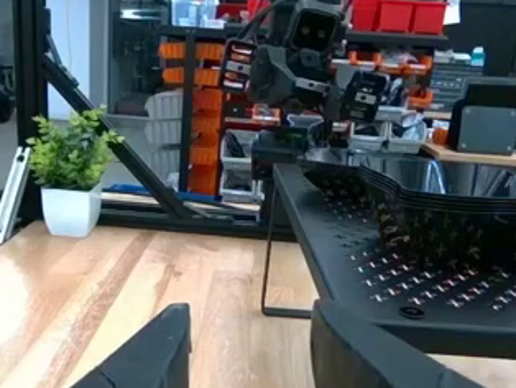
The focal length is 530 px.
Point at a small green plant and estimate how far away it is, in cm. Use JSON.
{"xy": [69, 148], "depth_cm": 68.6}
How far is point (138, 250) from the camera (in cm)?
68.1
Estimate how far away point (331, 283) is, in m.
0.229
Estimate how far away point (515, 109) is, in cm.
211.5
